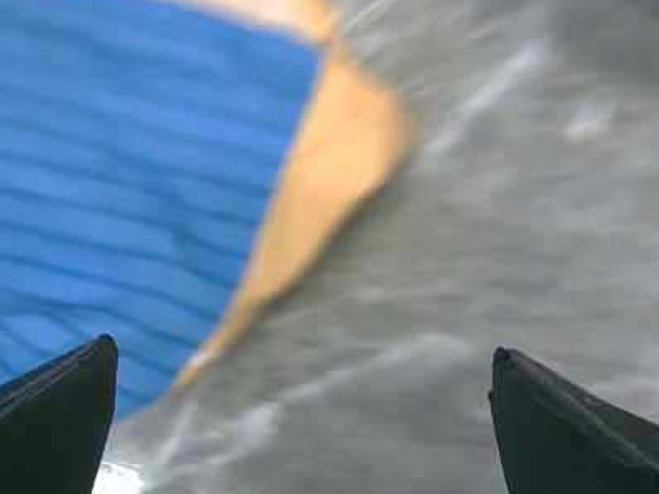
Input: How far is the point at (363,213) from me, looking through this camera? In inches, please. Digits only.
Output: 10.7
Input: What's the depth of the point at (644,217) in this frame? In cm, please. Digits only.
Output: 29.3
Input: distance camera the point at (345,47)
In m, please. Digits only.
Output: 0.279
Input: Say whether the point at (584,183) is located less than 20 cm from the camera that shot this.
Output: No.
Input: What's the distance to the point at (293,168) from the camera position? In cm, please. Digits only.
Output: 22.1
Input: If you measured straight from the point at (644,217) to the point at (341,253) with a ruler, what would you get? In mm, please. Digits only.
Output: 140
